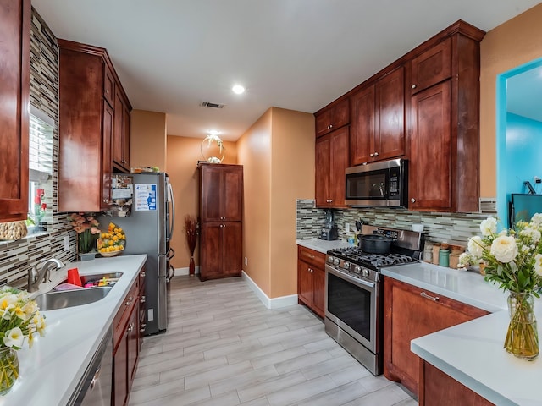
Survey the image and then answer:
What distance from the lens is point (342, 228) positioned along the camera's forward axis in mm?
3459

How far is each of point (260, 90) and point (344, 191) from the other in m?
1.53

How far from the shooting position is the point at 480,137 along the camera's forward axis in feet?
6.04

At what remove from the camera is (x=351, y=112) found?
2873 mm

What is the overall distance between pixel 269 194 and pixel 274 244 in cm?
67

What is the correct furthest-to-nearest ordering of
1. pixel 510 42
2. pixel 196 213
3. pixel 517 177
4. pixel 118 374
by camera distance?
pixel 196 213 > pixel 517 177 > pixel 510 42 > pixel 118 374

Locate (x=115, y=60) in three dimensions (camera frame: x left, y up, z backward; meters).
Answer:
(1.41, 1.29, -2.24)

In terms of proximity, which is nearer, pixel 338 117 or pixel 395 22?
pixel 395 22

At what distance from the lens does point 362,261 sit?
218 centimetres

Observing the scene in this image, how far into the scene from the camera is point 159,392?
1860 millimetres

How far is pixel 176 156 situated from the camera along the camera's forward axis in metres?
4.73

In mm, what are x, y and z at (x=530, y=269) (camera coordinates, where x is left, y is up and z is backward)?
(-943, -242, -898)

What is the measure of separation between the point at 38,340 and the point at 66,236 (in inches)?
55.1

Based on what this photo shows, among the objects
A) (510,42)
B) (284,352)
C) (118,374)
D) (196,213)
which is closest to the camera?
(118,374)

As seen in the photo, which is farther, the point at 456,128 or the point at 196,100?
the point at 196,100

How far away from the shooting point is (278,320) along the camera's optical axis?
297 cm

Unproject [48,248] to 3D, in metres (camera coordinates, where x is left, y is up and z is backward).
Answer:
(1.68, -0.34, -1.87)

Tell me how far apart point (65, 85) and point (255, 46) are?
156 centimetres

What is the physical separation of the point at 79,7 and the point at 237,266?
3926mm

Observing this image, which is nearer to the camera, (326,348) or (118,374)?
(118,374)

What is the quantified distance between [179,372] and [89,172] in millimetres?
1843

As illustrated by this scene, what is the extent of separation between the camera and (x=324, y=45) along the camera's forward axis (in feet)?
6.63

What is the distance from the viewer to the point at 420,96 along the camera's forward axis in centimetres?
202
